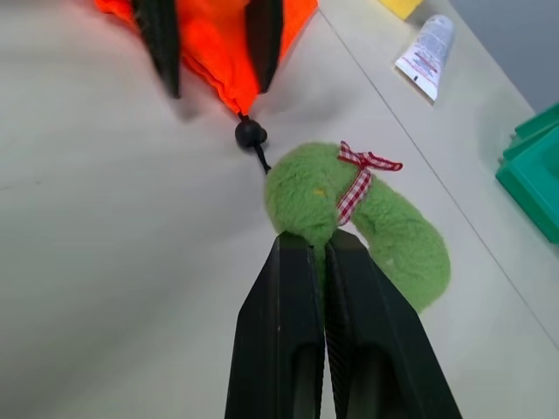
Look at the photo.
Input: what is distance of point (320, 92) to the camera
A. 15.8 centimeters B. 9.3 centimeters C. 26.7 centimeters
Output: C
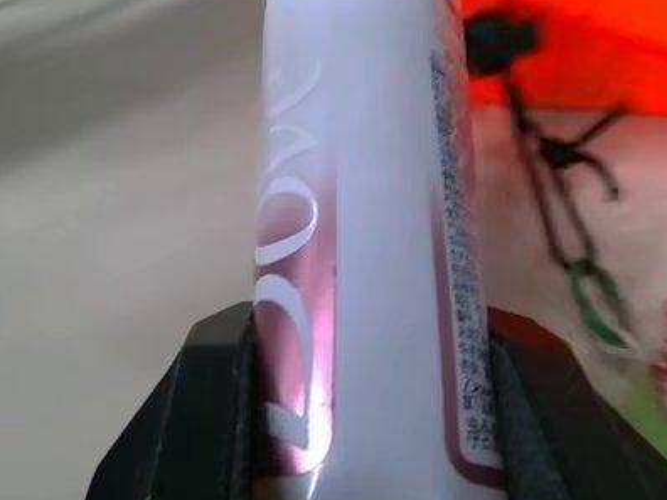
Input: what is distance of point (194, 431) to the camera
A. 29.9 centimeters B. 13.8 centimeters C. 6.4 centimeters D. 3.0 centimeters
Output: C
